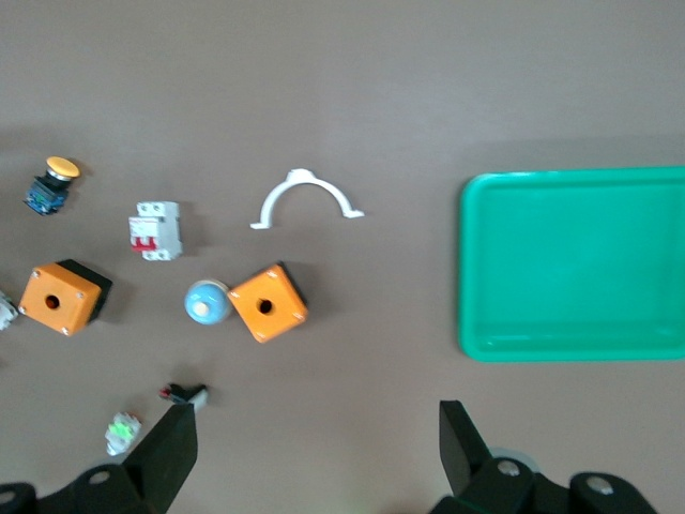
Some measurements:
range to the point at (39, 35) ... 55 cm
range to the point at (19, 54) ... 56 cm
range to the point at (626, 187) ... 55 cm
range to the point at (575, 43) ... 52 cm
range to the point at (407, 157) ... 56 cm
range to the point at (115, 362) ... 65 cm
